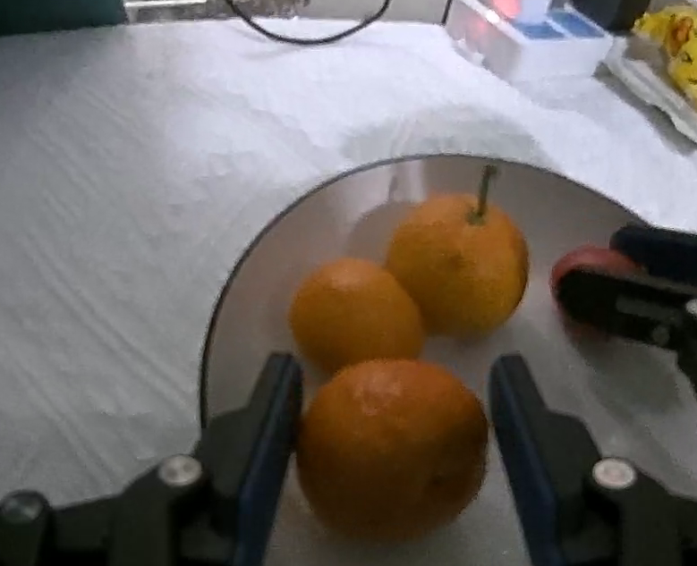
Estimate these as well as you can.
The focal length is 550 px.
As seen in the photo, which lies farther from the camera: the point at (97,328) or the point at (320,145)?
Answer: The point at (320,145).
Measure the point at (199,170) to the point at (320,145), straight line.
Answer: 5.4 cm.
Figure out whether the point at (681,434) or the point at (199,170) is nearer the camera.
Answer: The point at (681,434).
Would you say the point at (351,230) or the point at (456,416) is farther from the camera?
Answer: The point at (351,230).
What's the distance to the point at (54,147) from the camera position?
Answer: 20.1 cm.
